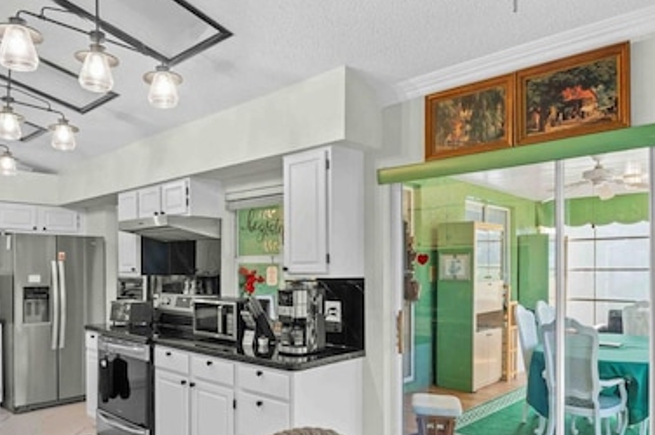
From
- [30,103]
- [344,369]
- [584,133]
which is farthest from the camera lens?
[30,103]

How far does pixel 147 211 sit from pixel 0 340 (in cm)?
232

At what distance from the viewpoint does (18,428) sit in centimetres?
438

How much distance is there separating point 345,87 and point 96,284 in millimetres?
4092

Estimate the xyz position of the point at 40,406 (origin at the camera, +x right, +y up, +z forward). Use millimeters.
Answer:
(-3038, -1995, 5010)

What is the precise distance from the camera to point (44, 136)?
195 inches

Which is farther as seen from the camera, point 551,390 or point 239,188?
point 239,188

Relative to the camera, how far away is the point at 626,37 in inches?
104

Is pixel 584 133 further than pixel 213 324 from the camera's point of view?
No

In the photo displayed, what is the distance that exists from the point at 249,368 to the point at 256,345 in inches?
8.8

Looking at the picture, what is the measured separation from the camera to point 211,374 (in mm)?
3369

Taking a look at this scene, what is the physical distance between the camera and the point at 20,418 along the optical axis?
470cm

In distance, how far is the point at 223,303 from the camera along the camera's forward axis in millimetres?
3753

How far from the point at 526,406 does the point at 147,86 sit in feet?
10.6

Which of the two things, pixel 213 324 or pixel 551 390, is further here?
pixel 213 324

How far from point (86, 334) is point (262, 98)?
315cm

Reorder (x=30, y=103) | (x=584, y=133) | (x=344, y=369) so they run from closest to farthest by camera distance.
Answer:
(x=584, y=133) → (x=344, y=369) → (x=30, y=103)

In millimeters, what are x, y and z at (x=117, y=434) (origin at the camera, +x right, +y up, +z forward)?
(-1733, -1785, 3935)

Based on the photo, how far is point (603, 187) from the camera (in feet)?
9.08

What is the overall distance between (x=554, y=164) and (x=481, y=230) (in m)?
0.56

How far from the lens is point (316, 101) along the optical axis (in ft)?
10.7

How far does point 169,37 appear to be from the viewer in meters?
3.21

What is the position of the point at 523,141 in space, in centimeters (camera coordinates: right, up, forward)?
(101, 38, 287)
